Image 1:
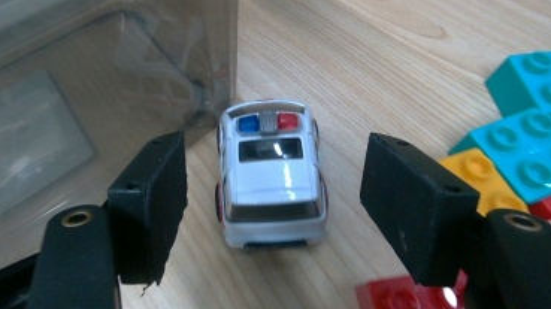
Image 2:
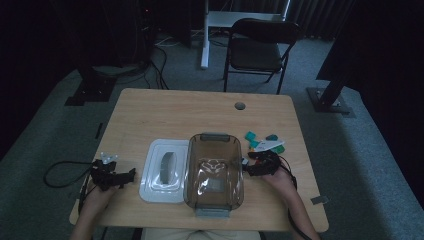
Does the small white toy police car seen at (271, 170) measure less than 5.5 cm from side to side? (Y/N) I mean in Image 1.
Y.
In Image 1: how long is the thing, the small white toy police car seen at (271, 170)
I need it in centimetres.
4.6 cm.
